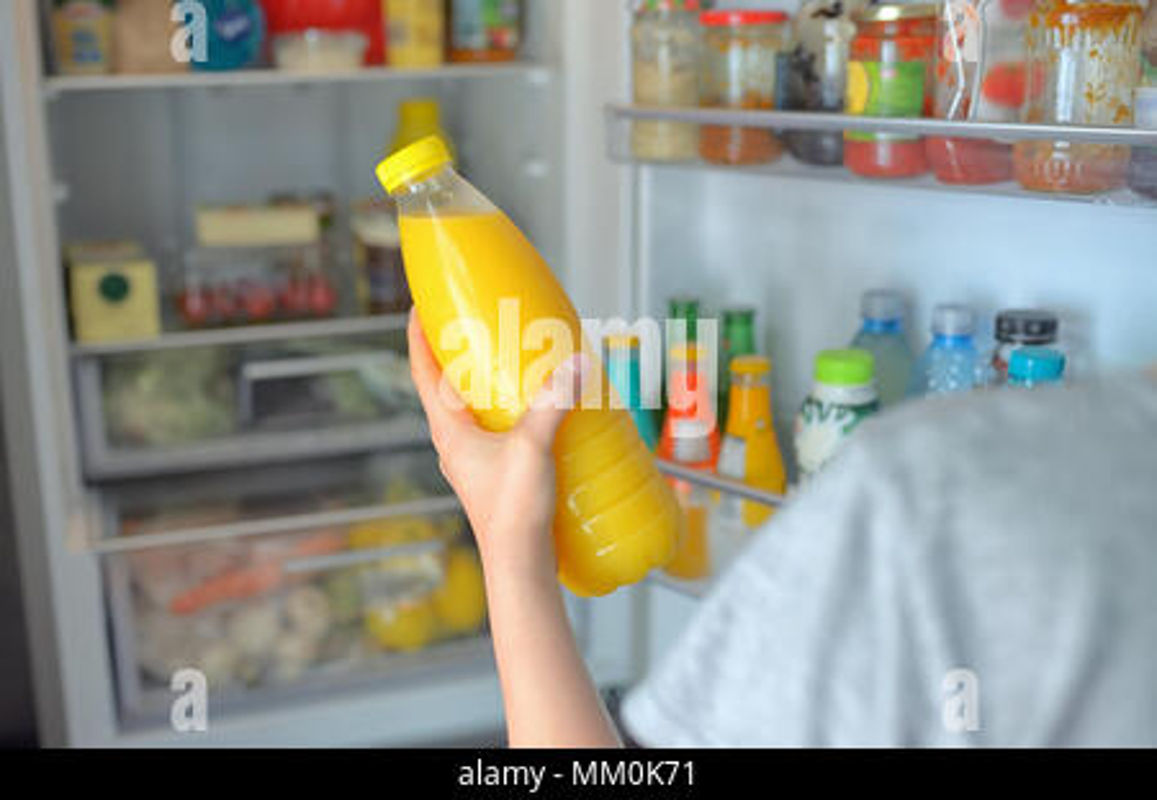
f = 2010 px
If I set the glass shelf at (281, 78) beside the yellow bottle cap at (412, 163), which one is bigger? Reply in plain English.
The glass shelf, I'd say.
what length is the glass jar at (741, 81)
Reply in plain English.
It's 11 cm long.
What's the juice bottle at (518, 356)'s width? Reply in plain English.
About 7 cm, judging by the image.
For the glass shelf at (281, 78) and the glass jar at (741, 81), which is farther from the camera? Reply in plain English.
The glass shelf is deeper.
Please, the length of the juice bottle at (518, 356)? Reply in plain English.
26 cm or so.
